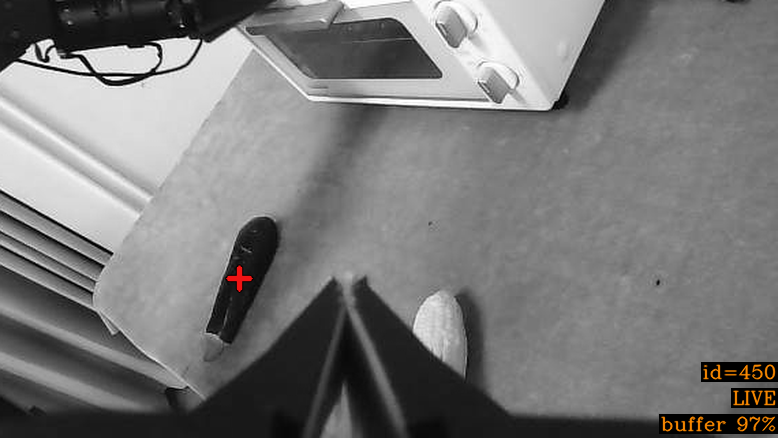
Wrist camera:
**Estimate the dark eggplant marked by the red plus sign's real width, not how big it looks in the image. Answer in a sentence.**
The real-world width of the dark eggplant marked by the red plus sign is close to 1.7 inches.

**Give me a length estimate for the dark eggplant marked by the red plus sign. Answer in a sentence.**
Along its longest axis, the dark eggplant marked by the red plus sign measures 6.5 inches.

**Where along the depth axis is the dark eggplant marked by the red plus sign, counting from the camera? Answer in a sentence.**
From the lens, the dark eggplant marked by the red plus sign is about 26.5 inches away.

